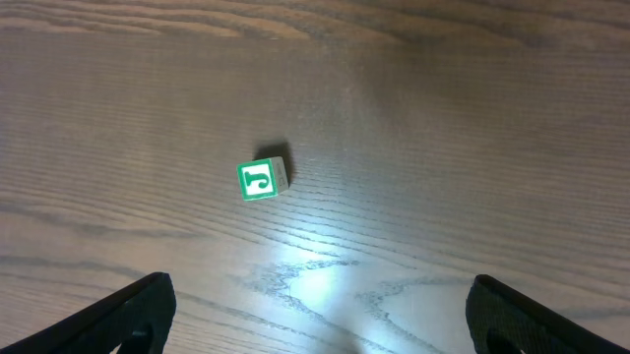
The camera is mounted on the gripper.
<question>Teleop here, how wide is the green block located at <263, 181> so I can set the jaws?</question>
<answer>The estimated width of the green block located at <263, 181> is 3.7 centimeters.</answer>
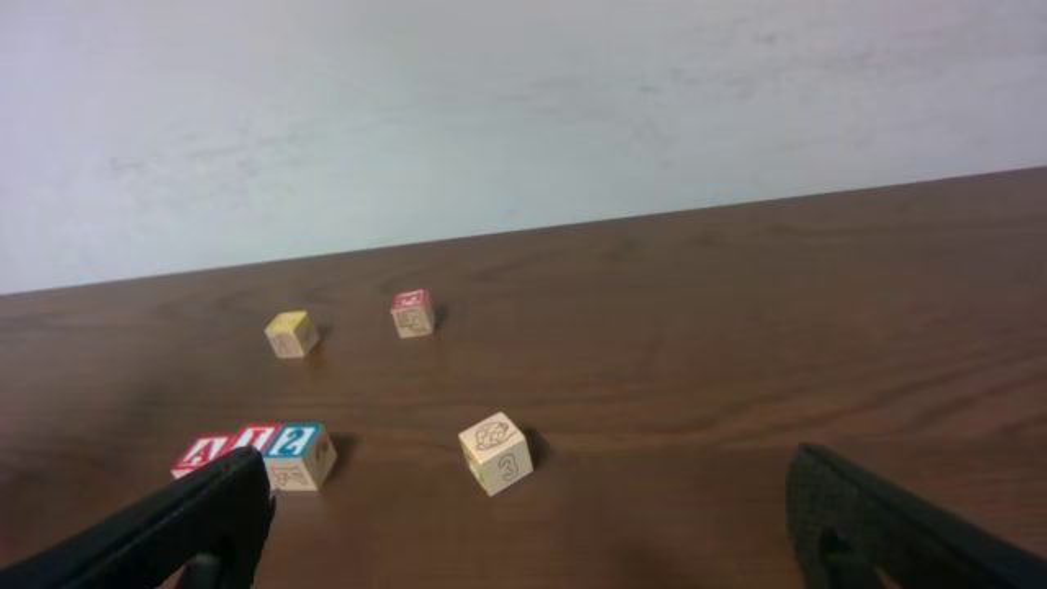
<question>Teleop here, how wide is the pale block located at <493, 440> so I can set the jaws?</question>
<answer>The estimated width of the pale block located at <493, 440> is 3.5 centimeters.</answer>
